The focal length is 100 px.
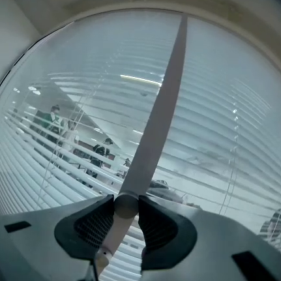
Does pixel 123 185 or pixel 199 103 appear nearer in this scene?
pixel 123 185

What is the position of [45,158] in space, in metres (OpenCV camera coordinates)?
(-0.201, 0.037, 0.150)

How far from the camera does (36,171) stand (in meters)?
0.14

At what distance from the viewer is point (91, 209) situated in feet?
0.21

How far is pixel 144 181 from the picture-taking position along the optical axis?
0.12 metres

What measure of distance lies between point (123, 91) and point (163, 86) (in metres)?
0.08

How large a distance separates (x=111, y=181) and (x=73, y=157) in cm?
8.7

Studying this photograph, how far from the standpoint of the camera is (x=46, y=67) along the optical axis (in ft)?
0.82

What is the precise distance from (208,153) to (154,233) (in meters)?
0.14

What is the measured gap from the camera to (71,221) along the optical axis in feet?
0.13

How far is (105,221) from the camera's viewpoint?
0.08m

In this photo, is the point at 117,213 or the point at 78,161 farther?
the point at 78,161

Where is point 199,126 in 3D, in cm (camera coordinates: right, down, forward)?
(9.9, -2.3, 15.7)

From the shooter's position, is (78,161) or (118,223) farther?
(78,161)

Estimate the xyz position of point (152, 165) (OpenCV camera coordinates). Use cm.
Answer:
(1.6, 3.3, 12.5)

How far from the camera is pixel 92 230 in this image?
0.190 feet

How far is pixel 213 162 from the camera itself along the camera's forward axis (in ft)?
0.47

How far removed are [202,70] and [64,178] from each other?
15.16 inches

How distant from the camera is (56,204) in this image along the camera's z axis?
121 millimetres

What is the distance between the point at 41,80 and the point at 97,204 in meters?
0.46

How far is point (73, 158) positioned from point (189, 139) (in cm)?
20.4
